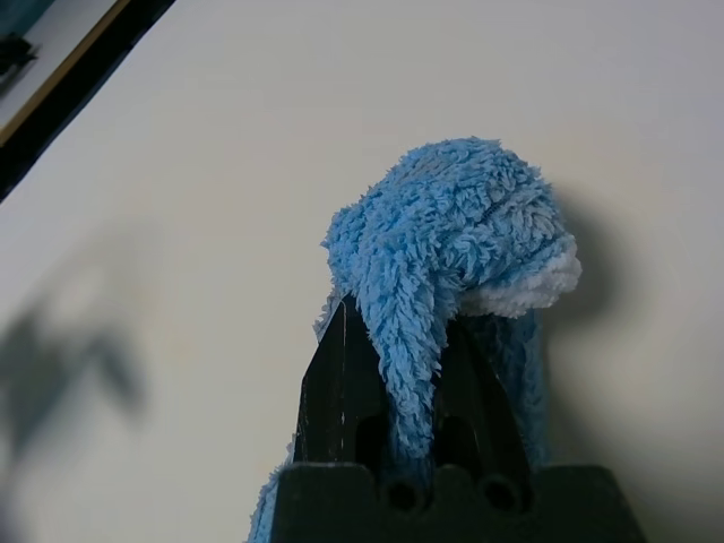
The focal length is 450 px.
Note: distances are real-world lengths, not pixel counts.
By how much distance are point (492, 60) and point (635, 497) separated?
0.177m

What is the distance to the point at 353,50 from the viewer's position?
0.894ft

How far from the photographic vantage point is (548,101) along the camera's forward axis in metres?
0.173

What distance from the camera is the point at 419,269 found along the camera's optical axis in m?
0.095

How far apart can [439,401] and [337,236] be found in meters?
0.055

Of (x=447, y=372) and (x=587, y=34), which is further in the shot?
(x=587, y=34)

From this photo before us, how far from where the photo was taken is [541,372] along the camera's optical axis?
0.385ft

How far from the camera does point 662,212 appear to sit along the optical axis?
13.1 centimetres

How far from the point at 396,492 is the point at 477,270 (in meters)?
0.054

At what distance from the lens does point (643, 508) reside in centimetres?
10.5

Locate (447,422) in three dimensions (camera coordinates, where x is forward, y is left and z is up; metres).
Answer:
(0.082, -0.017, -0.028)

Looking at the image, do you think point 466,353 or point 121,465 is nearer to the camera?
point 466,353

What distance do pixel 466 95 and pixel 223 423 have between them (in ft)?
0.594

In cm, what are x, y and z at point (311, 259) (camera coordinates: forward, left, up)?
(20.8, 2.0, 0.5)

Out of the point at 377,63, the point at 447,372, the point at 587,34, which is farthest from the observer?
the point at 377,63

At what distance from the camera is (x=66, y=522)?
0.730ft

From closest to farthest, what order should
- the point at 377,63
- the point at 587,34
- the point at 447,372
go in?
the point at 447,372 < the point at 587,34 < the point at 377,63

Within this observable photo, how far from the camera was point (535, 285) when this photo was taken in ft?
0.349

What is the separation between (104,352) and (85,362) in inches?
0.76

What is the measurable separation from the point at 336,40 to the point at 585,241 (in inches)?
8.74

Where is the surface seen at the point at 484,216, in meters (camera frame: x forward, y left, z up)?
(0.107, -0.031, 0.013)

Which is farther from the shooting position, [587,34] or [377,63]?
[377,63]

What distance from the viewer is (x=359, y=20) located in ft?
0.932
